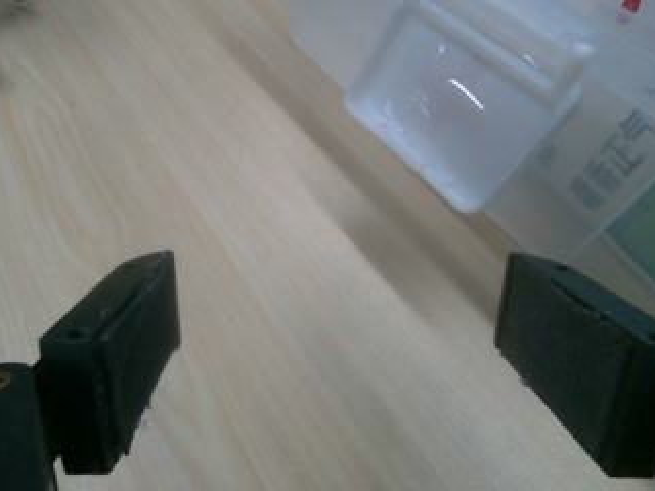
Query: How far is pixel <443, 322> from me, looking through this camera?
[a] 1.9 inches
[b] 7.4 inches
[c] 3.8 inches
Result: [b] 7.4 inches
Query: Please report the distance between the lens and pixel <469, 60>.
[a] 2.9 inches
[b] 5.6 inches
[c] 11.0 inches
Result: [b] 5.6 inches
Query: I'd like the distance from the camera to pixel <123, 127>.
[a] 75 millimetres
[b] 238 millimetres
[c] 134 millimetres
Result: [b] 238 millimetres
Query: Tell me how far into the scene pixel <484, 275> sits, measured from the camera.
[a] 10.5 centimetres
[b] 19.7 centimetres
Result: [b] 19.7 centimetres
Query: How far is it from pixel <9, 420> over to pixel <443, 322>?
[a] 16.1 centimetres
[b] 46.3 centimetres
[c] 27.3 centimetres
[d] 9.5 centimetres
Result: [a] 16.1 centimetres
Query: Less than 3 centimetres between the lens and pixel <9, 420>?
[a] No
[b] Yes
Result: [a] No
